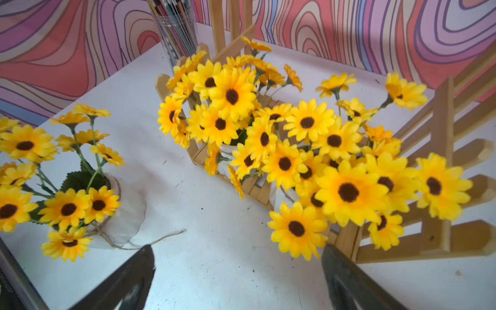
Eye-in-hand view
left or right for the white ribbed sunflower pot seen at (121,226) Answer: left
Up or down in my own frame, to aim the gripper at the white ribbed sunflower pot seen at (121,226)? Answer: down
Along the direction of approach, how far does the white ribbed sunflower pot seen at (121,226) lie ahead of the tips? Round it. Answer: 11 cm
